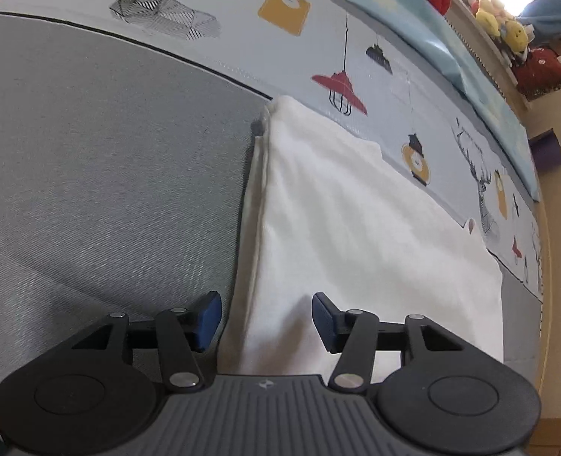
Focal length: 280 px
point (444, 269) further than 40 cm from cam No
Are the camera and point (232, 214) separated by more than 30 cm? No
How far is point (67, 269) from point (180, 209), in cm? It comes to 8.4 cm.
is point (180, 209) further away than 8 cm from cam Yes
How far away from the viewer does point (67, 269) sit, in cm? It's about 13.0 cm away.
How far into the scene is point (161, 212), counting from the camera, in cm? 16.8 cm or so.
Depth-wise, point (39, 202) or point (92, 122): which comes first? That would be point (39, 202).
